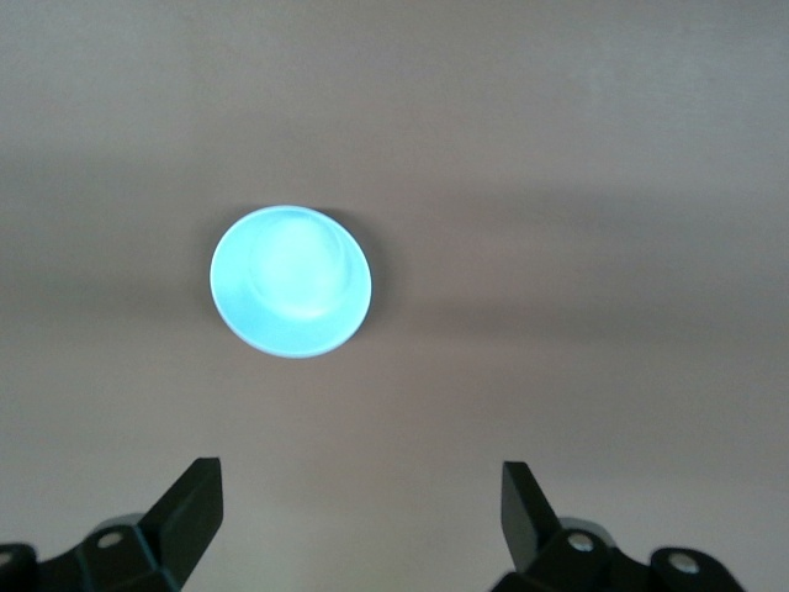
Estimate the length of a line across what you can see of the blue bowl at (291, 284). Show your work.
Physical size ≈ 12.1 cm
Edge pixels: (210, 281), (370, 281)
Size in pixels = 370 - 210 = 160 px
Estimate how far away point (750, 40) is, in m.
0.351
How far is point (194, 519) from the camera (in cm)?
12.9
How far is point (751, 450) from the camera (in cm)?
49.2
